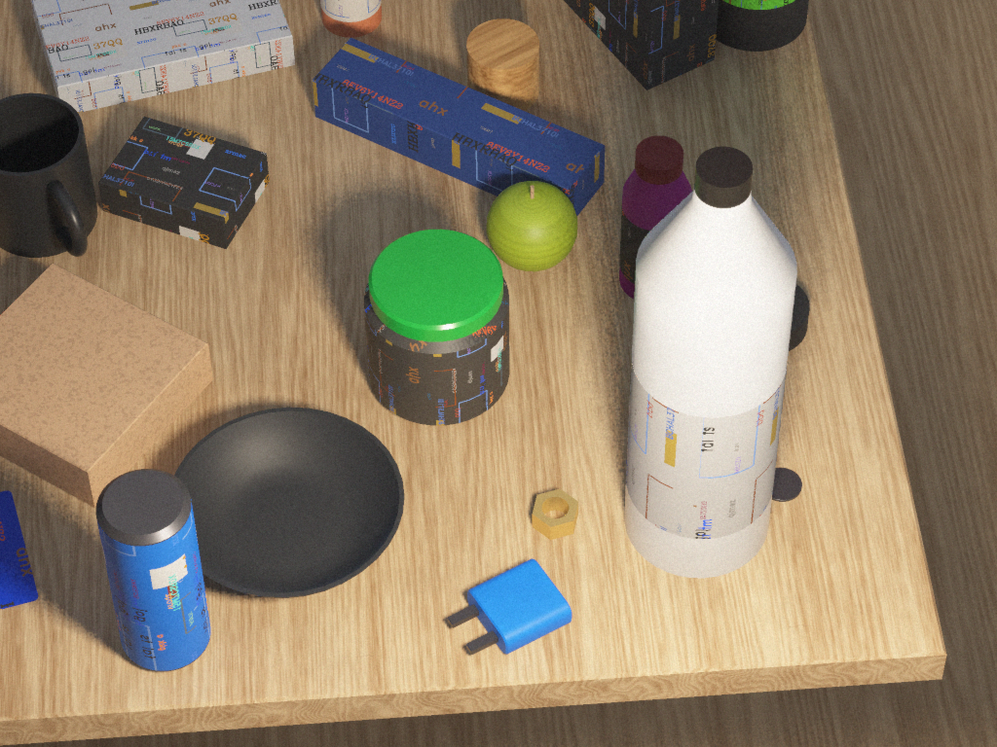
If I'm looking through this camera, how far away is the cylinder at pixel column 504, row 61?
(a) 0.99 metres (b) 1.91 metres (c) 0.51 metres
b
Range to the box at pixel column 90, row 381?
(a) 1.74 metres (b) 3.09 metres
a
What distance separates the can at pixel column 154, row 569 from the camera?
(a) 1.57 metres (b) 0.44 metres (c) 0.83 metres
a
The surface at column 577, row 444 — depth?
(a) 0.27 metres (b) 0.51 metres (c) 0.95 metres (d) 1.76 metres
d
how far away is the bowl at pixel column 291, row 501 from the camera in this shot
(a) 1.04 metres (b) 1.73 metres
b
